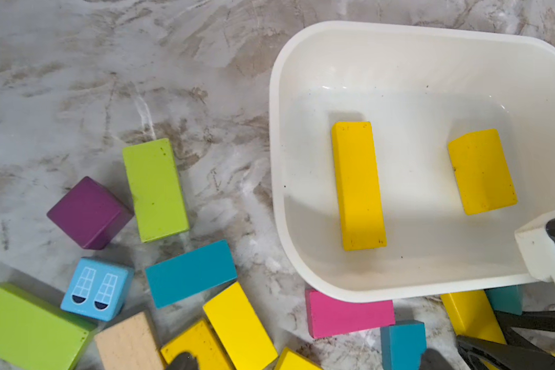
If you sort the short yellow block seen at (237, 324) and the small teal cube seen at (97, 292) by negative x ascending, which is at index 0, the short yellow block seen at (237, 324) or the small teal cube seen at (97, 292)?
1) the small teal cube
2) the short yellow block
2
Would pushing the short yellow block seen at (237, 324) to the left, as seen from the camera, move it toward the small teal cube seen at (97, 292)?
1) no
2) yes
2
